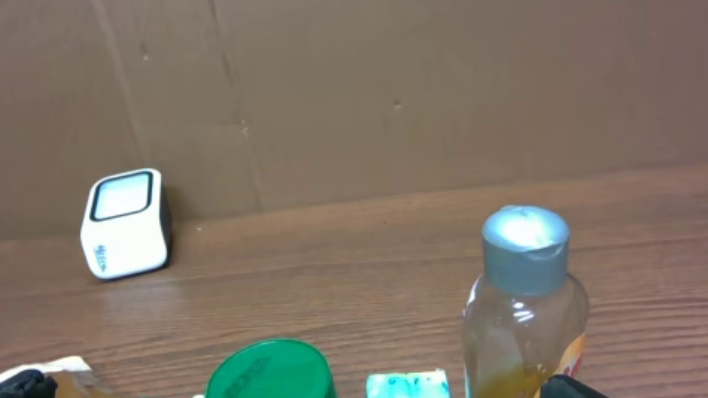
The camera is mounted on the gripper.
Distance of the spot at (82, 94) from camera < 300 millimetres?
nope
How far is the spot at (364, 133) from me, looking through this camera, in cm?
Its depth is about 60.1 centimetres.
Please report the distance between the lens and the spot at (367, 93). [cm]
About 58.0 centimetres from the camera.
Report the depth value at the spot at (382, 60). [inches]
22.2 inches, roughly.
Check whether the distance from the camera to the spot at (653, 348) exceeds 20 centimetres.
yep
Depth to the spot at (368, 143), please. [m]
0.606 metres from the camera.
